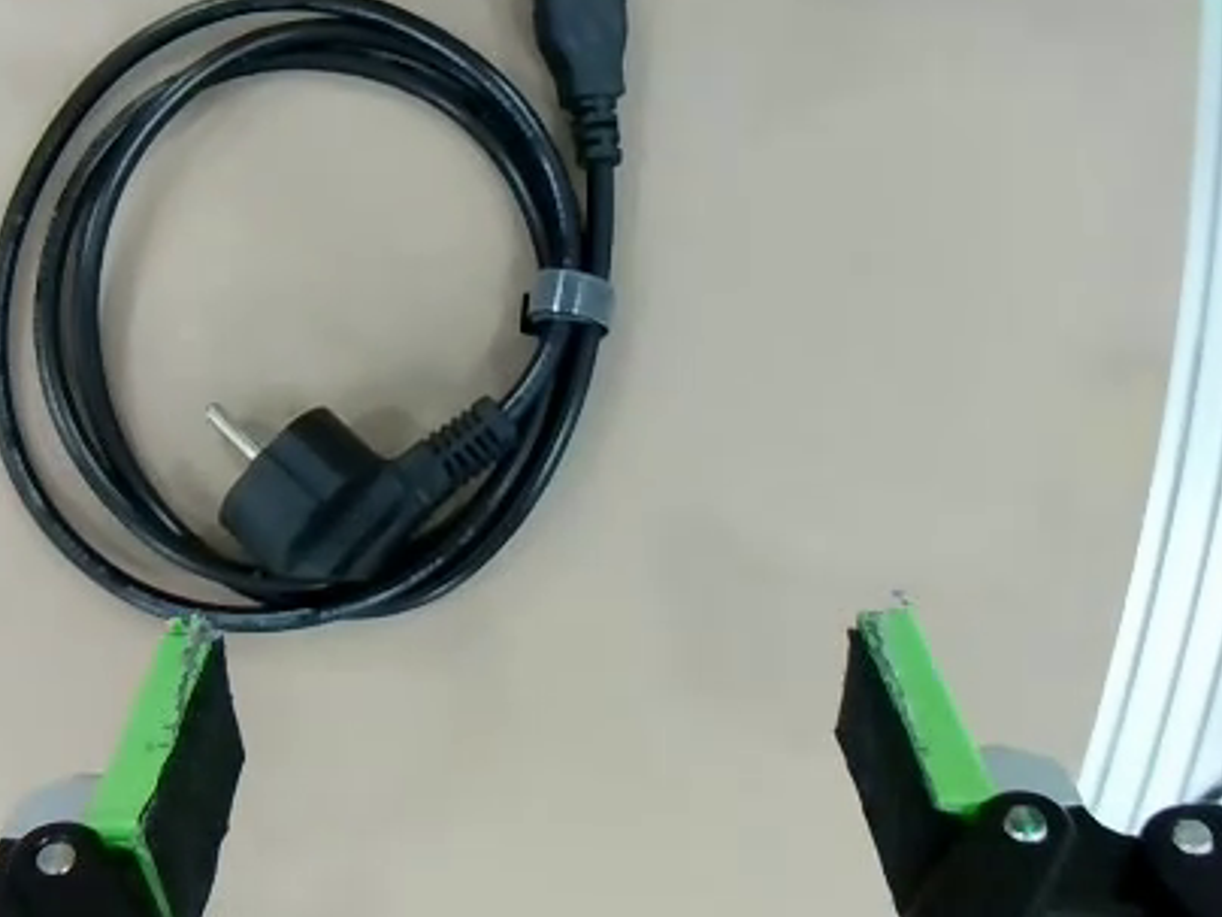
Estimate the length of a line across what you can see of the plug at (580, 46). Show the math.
Physical size ≈ 2.0 cm
Endpoints: (543, 51), (624, 41)
Apparent size = √((624 - 543)² + (51 - 41)²) = 82 px
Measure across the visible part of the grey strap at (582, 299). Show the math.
Physical size ≈ 1.9 cm
Endpoints: (530, 296), (612, 302)
Apparent size = √((612 - 530)² + (302 - 296)²) = 82 px
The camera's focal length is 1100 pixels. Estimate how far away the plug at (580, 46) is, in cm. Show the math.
Depth = focal length × physical size / apparent size = 1100 × 2.0 / 82 = 26.8 cm
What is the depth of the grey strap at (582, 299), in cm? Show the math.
Depth = focal length × physical size / apparent size = 1100 × 1.9 / 82 = 25.5 cm
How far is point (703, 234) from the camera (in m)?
0.281
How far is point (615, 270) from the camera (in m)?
0.278
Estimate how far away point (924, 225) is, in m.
0.289
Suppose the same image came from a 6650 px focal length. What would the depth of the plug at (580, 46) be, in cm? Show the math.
Depth = focal length × physical size / apparent size = 6650 × 2.0 / 82 = 162.2 cm
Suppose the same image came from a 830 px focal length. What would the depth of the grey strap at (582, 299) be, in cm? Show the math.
Depth = focal length × physical size / apparent size = 830 × 1.9 / 82 = 19.2 cm
